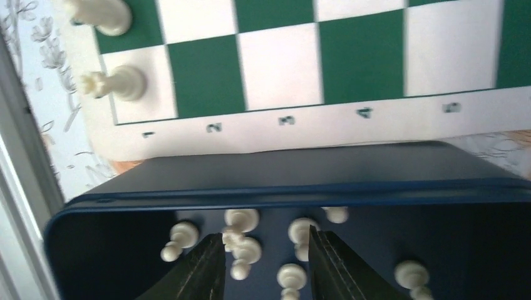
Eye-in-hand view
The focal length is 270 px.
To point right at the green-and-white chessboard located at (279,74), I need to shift three millimetres right and fifty millimetres up.
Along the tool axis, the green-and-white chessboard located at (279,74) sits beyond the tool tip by sixty-one millimetres.
